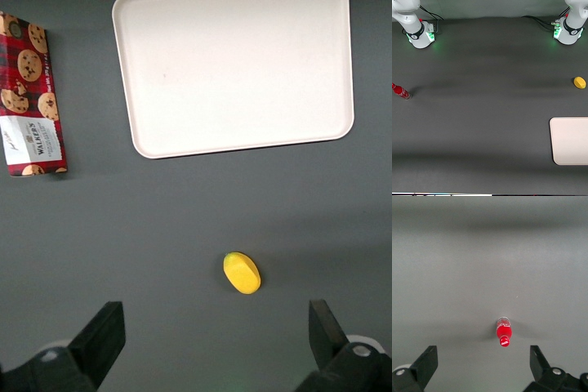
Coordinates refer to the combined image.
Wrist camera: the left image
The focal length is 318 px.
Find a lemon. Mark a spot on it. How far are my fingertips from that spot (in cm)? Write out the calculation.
Where the fingertips would meet: pixel (213, 302), depth ≈ 16.3 cm
Lemon: pixel (242, 272), depth ≈ 56.4 cm
Ahead = object depth - fingertip depth = 56.4 - 16.3 = 40.1 cm
Right of the fingertips ≈ 2.0 cm
Down from the fingertips ≈ 7.6 cm
Straight-line distance = √(ahead² + right² + down²) = √(40.1² + 2.0² + 7.6²) = 40.9 cm
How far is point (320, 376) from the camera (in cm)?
8.5
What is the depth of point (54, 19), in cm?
52.5
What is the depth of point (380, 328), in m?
0.62
